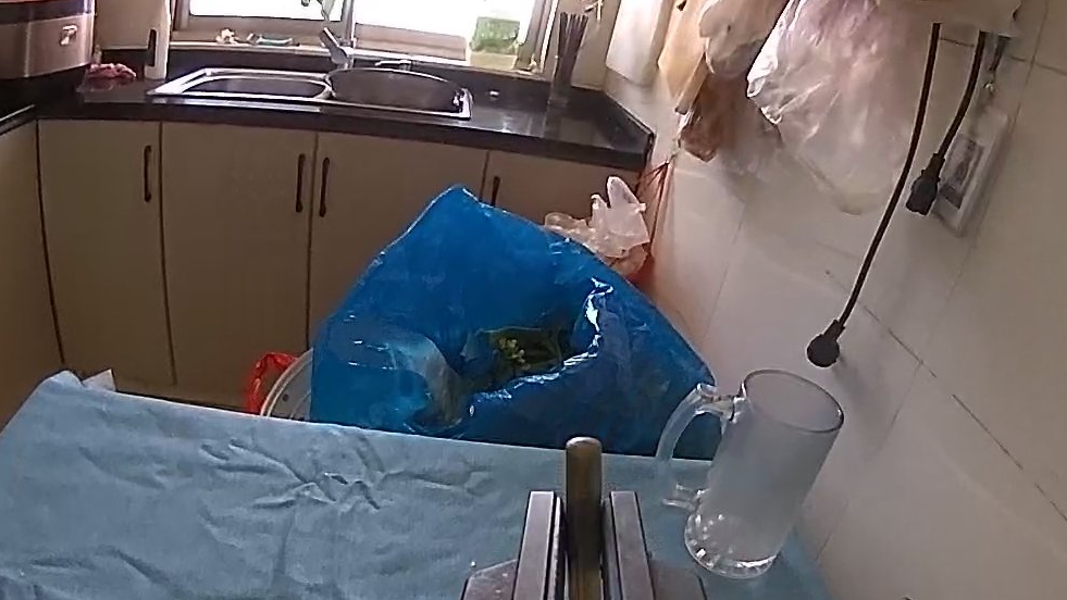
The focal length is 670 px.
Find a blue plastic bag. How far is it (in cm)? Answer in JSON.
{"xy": [483, 325], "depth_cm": 82.9}
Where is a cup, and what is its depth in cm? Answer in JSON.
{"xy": [780, 424], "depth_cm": 44.3}
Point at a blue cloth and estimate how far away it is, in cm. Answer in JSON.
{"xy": [133, 555], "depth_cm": 36.8}
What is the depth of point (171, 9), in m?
1.546
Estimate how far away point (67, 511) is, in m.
0.374
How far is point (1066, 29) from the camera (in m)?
0.397
